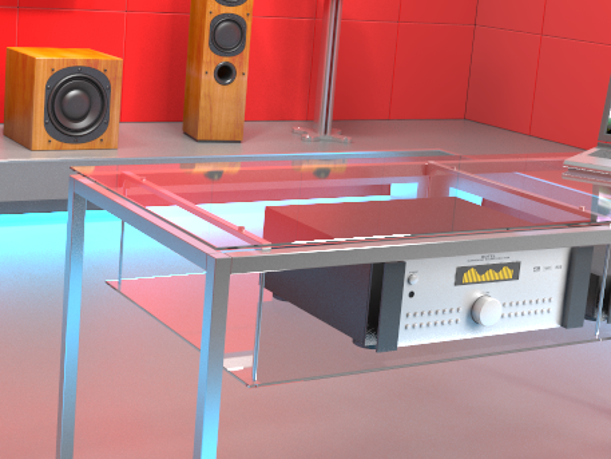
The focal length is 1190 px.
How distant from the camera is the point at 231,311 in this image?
2.02 meters

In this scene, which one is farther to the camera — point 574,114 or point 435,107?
point 435,107

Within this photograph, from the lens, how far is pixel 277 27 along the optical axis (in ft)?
18.5

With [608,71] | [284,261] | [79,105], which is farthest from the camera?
[608,71]

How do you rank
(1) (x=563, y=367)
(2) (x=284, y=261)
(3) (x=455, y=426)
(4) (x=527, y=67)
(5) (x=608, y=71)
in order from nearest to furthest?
(2) (x=284, y=261), (3) (x=455, y=426), (1) (x=563, y=367), (5) (x=608, y=71), (4) (x=527, y=67)

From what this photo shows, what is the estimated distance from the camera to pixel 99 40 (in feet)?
16.9

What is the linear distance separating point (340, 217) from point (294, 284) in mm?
228

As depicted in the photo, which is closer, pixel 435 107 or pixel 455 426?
pixel 455 426

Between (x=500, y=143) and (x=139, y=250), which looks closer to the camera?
(x=139, y=250)

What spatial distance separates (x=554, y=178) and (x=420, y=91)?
389 centimetres

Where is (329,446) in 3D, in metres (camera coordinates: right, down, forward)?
(0.05, 0.49, 2.70)

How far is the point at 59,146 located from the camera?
4531 mm

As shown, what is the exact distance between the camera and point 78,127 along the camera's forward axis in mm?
4550

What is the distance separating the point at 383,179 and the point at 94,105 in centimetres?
262

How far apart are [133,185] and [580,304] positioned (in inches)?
30.8

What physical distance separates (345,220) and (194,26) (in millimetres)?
3314

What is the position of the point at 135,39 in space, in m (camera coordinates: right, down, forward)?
(-0.76, -0.85, 5.25)

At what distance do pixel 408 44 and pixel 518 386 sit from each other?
3.17 meters

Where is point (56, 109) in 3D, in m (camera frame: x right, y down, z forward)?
(-0.95, -0.46, 4.49)

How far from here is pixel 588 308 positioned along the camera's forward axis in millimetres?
2135

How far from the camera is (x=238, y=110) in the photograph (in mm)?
5002

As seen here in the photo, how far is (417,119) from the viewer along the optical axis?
20.4 feet

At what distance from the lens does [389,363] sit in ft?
6.05
